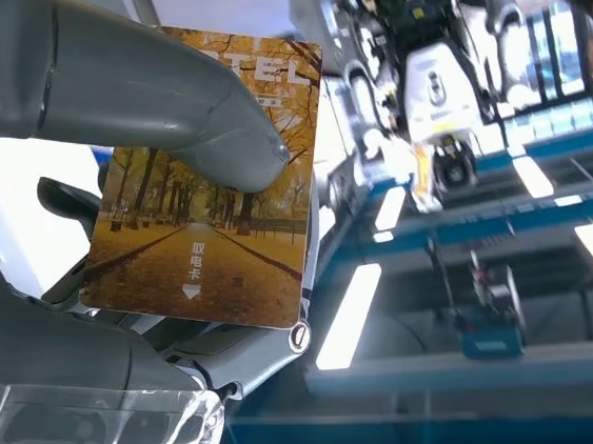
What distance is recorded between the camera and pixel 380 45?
75.04 inches

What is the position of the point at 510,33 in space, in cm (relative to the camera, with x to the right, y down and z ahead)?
(79.0, -70.1, 174.5)

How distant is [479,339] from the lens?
6.635 feet

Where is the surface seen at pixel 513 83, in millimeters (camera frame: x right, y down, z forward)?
(821, -525, 1783)

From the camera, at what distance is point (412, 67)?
70.79 inches

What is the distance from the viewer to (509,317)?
6.636 feet

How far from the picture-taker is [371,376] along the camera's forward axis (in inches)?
91.95

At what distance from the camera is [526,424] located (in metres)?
1.973

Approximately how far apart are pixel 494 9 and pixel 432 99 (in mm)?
384

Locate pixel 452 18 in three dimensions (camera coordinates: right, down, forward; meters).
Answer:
(0.598, -0.785, 1.805)

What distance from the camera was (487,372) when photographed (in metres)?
2.153

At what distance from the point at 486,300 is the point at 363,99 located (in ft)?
3.440

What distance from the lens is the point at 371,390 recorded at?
2379mm

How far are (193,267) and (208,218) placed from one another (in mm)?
13

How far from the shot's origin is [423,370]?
2.241m
